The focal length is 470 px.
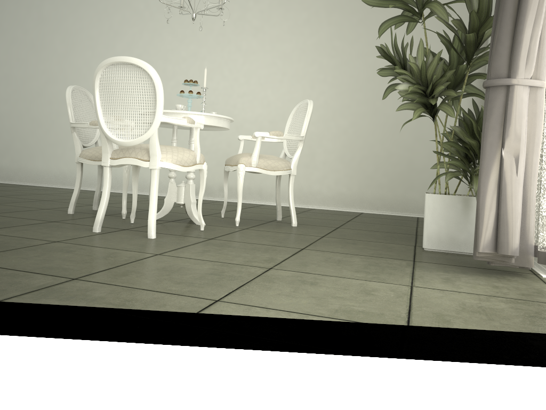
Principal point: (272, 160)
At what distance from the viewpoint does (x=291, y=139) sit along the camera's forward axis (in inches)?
147

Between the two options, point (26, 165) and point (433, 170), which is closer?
point (433, 170)

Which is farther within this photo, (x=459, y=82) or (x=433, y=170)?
(x=433, y=170)

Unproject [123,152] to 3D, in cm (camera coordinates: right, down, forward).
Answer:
(-92, -5, 290)

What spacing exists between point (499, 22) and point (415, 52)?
3.42m

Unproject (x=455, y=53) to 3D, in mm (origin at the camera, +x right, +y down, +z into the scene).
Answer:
(1252, -733, 3237)

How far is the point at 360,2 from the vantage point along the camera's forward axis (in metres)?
5.65

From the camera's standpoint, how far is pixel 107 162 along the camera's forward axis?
115 inches

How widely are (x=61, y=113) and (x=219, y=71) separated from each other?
2573 millimetres

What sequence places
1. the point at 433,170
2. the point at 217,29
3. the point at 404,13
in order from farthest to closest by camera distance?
the point at 217,29 → the point at 433,170 → the point at 404,13

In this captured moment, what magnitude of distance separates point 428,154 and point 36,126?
5.59 metres

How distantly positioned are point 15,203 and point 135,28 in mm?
3221

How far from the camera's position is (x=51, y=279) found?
1737 millimetres

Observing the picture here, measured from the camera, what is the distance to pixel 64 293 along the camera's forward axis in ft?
5.13

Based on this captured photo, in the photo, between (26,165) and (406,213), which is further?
(26,165)

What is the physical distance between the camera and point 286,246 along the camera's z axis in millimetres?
2769

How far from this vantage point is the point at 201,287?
5.72 ft

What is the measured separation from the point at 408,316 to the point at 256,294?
52 centimetres

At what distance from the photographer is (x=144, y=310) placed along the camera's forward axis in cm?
175

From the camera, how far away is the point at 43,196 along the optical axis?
17.1 feet

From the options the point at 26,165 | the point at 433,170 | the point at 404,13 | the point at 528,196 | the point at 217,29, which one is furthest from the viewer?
the point at 26,165

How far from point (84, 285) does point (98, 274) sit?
0.60 feet

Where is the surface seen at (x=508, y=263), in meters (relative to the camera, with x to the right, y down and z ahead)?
(1.14, 0.50, 2.27)
